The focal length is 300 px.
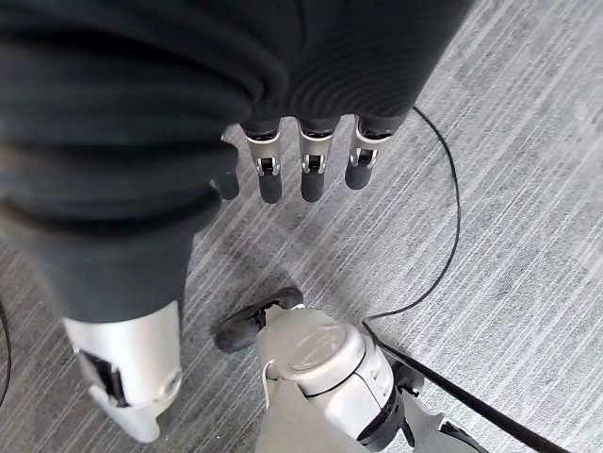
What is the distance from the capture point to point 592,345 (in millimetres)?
611

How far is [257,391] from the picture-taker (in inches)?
23.14

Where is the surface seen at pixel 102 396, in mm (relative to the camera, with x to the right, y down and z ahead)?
(-51, 43, 82)

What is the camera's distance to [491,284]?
1.966 feet

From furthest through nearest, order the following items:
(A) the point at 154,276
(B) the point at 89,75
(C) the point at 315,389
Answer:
(C) the point at 315,389
(A) the point at 154,276
(B) the point at 89,75

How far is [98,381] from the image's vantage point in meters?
0.076

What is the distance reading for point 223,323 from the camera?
57.8 centimetres

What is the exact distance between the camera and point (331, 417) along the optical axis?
23.2cm

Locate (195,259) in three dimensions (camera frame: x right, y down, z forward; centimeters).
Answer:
(-17.7, 3.4, 57.5)

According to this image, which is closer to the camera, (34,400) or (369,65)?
(369,65)

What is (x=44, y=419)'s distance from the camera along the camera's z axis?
1.897 ft

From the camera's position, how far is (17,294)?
1.835 feet

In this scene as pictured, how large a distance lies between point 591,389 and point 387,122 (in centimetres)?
86.3

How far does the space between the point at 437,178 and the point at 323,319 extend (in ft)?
1.387

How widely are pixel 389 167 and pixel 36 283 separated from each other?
2.316 feet

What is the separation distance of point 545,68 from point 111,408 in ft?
2.694

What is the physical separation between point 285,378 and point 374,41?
0.815 feet

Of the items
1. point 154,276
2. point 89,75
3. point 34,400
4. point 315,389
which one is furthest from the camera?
point 34,400

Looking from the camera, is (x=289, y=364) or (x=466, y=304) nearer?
(x=289, y=364)

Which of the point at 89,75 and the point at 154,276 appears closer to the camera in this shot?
the point at 89,75

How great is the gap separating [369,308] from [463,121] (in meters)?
0.403

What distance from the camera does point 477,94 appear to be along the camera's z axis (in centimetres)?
56.7

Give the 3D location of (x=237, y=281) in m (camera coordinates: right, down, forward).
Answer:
(-0.095, 0.079, 0.577)
